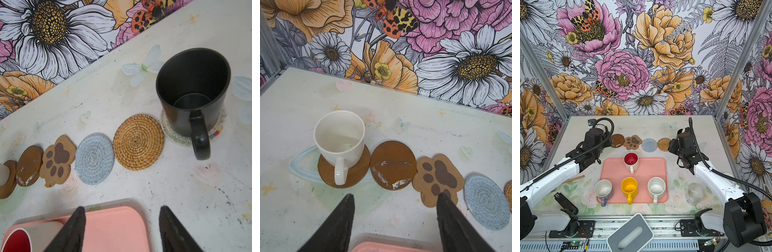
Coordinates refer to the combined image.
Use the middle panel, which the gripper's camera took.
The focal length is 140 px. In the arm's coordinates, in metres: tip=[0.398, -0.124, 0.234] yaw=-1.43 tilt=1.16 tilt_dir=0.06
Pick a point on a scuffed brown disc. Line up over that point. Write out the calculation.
Scuffed brown disc: pixel (393, 164)
Going straight down, the gripper lands at: (374, 230)
Gap right in the image ≈ 0.033 m
Gap up in the image ≈ 0.116 m
Image right, in the arm's axes = (cos(yaw), sin(yaw)) = (cos(-1.43), sin(-1.43)) = (0.140, -0.990)
Image up, in the arm's axes = (-sin(yaw), cos(yaw)) = (0.990, 0.140)
Move = gap right * image right + gap up * image up = 0.033 * (0.140, -0.990) + 0.116 * (0.990, 0.140) = (0.119, -0.016) m
Goal = tip + move = (0.398, -0.124) + (0.119, -0.016) = (0.517, -0.140) m
Distance to move = sqrt(0.119^2 + (-0.016)^2) = 0.120 m
Lined up before moving (within 0.02 m)? 0.120 >= 0.02, so no
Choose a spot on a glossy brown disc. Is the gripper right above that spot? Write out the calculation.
Glossy brown disc: pixel (357, 172)
Going straight down, the gripper lands at: (374, 230)
Gap right in the image ≈ -0.046 m
Gap up in the image ≈ 0.094 m
Image right, in the arm's axes = (cos(yaw), sin(yaw)) = (cos(-1.43), sin(-1.43)) = (0.140, -0.990)
Image up, in the arm's axes = (-sin(yaw), cos(yaw)) = (0.990, 0.140)
Move = gap right * image right + gap up * image up = -0.046 * (0.140, -0.990) + 0.094 * (0.990, 0.140) = (0.087, 0.059) m
Goal = tip + move = (0.398, -0.124) + (0.087, 0.059) = (0.485, -0.065) m
Distance to move = sqrt(0.087^2 + 0.059^2) = 0.105 m
Lined up (within 0.02 m)? 0.105 >= 0.02, so no
